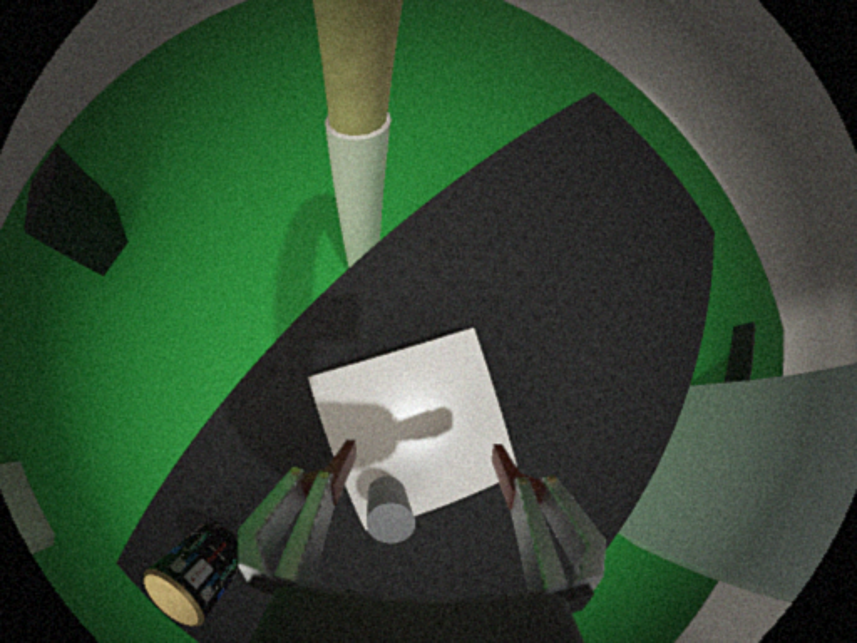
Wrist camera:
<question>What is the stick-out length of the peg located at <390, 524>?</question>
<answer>5.9 centimetres</answer>
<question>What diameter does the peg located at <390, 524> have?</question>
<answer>3.4 centimetres</answer>
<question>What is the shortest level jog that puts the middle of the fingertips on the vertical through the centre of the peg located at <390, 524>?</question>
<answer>6.3 centimetres</answer>
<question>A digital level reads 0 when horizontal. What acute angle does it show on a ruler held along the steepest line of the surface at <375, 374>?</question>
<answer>0°</answer>
